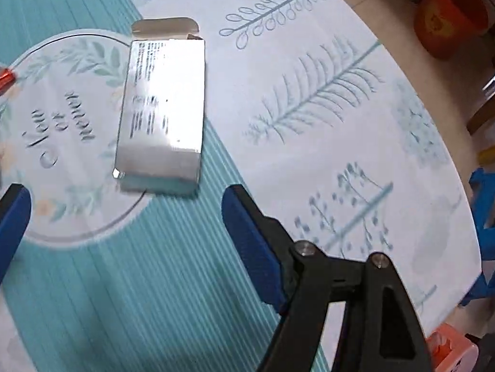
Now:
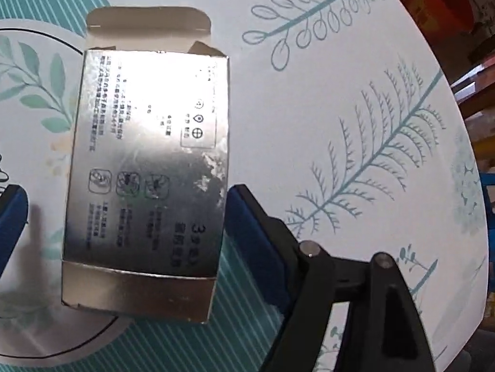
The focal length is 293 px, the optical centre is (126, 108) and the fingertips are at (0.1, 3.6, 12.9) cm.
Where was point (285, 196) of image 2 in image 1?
[245, 117]
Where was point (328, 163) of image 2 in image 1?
[274, 100]
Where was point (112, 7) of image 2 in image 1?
[144, 19]
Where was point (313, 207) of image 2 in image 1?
[265, 125]
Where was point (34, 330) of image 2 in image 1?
[89, 212]
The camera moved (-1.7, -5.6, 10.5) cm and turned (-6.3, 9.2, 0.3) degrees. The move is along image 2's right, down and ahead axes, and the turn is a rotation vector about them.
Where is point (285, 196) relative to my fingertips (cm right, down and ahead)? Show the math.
Match in image 1: (245, 117)
Lens distortion: too large to triangulate
Depth ≈ 11.4 cm
Right of the camera ≈ 7.2 cm
Down from the camera ≈ 4.0 cm
Offset = (right, down, depth) − fingertips = (7.2, 4.0, 11.4) − (0.1, 3.6, 12.9) = (7.1, 0.4, -1.5) cm
Is that point where the fingertips would close? no
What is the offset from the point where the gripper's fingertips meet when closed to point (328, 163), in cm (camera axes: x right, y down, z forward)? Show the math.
Match in image 1: (274, 100)
Lens distortion: too large to triangulate
Depth ≈ 11.3 cm
Right of the camera ≈ 9.6 cm
Down from the camera ≈ 2.6 cm
Offset = (right, down, depth) − fingertips = (9.6, 2.6, 11.3) − (0.1, 3.6, 12.9) = (9.5, -1.0, -1.6) cm
Is that point where the fingertips would close? no
